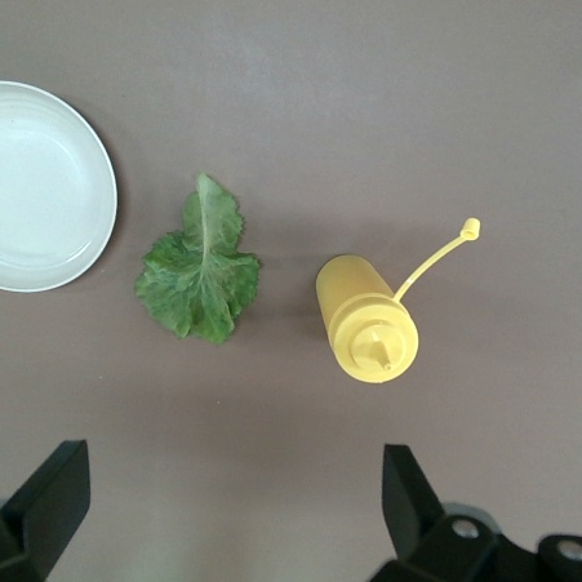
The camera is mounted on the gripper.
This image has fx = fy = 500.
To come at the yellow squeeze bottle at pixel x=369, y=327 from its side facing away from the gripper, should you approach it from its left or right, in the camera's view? right
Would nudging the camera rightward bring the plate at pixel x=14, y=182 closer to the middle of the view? no
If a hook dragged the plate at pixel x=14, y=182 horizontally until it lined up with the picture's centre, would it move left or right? right
